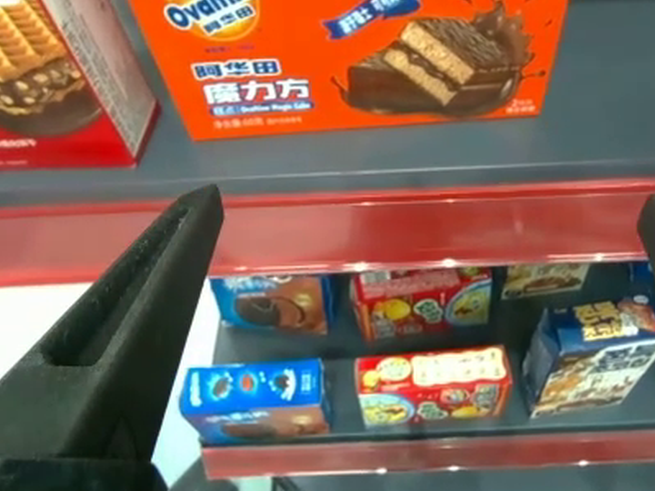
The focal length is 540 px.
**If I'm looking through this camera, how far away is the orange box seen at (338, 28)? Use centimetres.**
approximately 22.1 centimetres

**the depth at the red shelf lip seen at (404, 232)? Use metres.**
approximately 0.247 metres

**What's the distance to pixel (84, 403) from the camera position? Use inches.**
approximately 3.1 inches

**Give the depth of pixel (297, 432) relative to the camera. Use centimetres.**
approximately 55.7 centimetres

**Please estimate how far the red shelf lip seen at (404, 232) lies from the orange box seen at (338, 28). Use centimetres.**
approximately 9.3 centimetres

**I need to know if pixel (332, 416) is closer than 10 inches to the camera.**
nope

